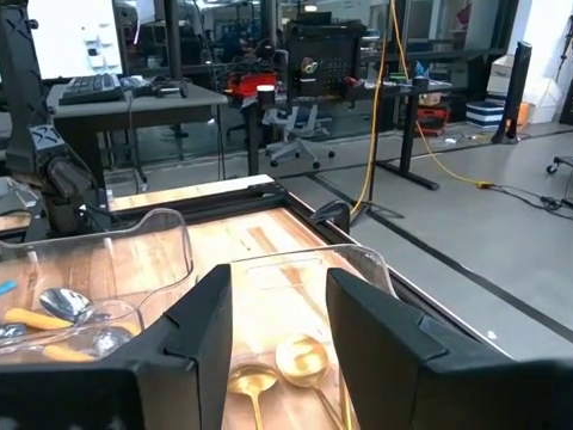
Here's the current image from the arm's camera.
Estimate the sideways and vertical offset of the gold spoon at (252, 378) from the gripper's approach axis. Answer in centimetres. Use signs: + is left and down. (+1.2, +20.4)
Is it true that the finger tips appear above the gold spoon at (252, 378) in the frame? yes
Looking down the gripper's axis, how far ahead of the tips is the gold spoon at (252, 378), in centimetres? 17.7
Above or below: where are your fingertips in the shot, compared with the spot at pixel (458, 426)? above
